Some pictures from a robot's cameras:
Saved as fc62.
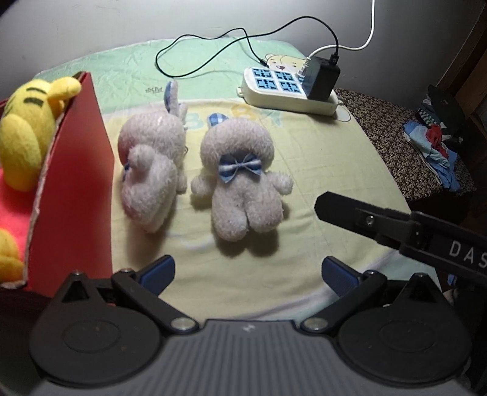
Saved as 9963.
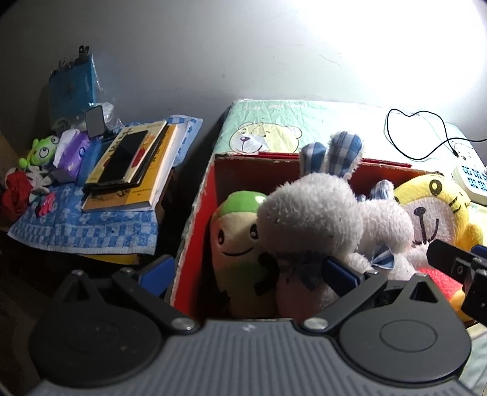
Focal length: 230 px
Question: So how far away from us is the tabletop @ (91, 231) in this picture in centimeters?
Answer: ~35.9cm

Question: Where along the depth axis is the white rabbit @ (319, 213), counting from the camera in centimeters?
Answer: ~13.1cm

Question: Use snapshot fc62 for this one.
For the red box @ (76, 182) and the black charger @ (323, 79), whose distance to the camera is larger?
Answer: The black charger

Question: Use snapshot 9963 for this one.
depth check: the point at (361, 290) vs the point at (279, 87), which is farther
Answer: The point at (279, 87)

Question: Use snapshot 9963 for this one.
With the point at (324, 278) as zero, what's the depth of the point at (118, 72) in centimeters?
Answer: ~38.8cm

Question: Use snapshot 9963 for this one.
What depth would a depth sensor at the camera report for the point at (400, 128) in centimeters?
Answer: ~48.0cm

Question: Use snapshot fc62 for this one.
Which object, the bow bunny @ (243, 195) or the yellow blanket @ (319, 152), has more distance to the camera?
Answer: The yellow blanket

